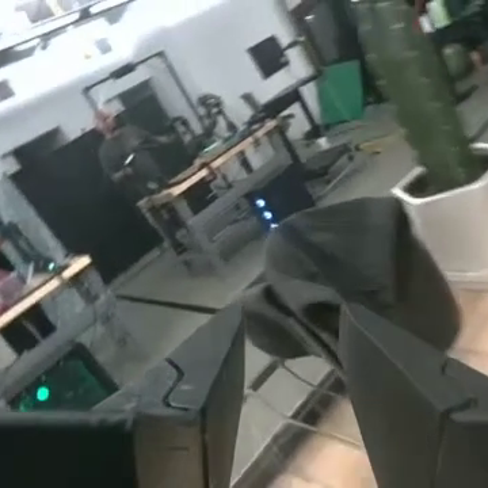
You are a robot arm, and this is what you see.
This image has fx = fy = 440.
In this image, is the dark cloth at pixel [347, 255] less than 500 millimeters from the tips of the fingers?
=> yes
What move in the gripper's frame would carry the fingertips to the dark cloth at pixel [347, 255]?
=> 87 millimeters to the right; 111 millimeters down; 340 millimeters forward
